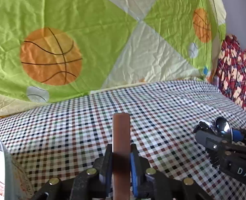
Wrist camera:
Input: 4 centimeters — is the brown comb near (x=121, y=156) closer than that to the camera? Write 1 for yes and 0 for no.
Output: 0
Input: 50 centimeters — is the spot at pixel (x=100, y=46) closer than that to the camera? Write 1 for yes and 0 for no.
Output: 1
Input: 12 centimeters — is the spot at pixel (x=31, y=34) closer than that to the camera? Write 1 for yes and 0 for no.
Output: 0
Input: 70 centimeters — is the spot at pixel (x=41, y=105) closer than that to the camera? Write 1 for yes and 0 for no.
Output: 1
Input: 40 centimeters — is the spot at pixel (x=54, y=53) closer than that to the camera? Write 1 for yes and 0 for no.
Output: 1
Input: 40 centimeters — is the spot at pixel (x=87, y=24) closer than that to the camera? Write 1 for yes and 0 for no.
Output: 1
